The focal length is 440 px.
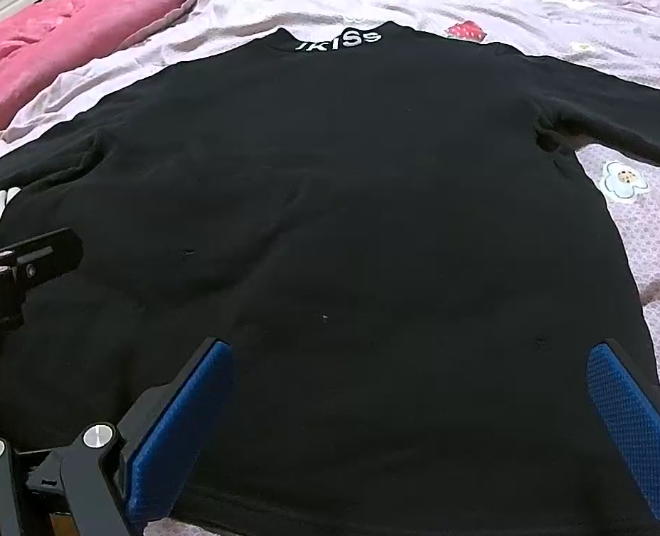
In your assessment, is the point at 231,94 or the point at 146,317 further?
the point at 231,94

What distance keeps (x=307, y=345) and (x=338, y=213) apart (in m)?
0.085

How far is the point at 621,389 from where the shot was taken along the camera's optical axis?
0.266ft

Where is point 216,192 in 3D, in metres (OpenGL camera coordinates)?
(-0.076, 0.048, -0.279)

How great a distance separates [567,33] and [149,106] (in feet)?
1.557

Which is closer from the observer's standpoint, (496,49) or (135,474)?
(135,474)

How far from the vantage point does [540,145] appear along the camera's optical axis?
0.873 ft

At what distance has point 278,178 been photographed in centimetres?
28.0

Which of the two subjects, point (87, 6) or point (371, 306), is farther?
point (87, 6)

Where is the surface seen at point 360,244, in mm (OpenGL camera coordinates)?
(16, 12, -226)

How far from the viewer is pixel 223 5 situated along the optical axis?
62.2cm

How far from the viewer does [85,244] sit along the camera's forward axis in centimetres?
26.2

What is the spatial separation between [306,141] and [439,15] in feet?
1.065

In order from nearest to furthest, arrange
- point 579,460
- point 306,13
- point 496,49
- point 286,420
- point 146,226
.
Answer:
point 579,460
point 286,420
point 146,226
point 496,49
point 306,13

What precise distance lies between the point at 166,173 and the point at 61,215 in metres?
0.091

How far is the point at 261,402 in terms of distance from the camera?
18.1 centimetres

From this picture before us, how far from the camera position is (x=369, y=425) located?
6.50 inches

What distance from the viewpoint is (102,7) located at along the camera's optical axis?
2.001 ft

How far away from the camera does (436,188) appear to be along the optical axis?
0.248m

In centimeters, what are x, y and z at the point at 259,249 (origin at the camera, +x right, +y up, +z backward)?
(-3.8, 1.0, -23.6)

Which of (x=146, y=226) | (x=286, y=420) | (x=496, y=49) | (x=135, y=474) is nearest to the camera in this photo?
(x=135, y=474)

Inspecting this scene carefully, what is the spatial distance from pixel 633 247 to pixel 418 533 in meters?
0.178

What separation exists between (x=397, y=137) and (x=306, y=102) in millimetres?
97
